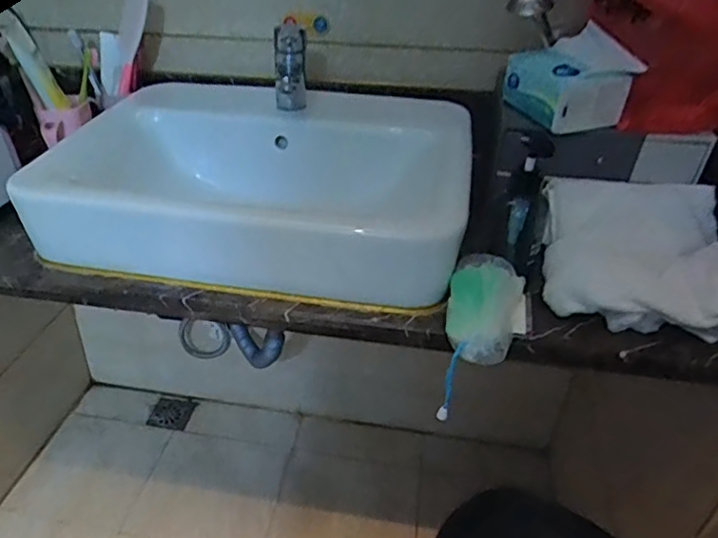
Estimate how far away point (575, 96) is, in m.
0.726
